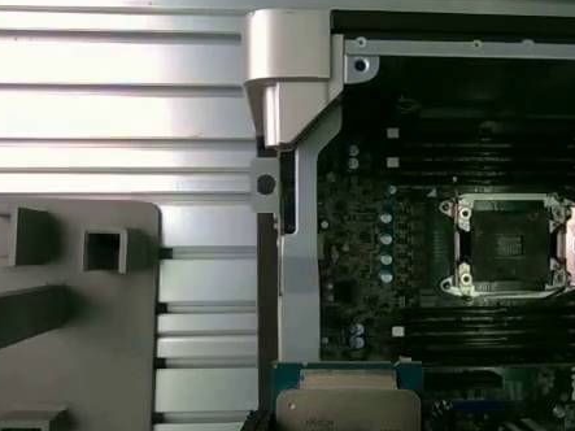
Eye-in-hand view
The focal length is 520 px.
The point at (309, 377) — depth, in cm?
15.2
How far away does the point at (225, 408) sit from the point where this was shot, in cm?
37.2
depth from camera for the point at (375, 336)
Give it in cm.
35.7
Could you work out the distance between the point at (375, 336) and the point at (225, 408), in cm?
12.1
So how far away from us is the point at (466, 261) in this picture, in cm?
35.8
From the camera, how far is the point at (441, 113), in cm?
35.0
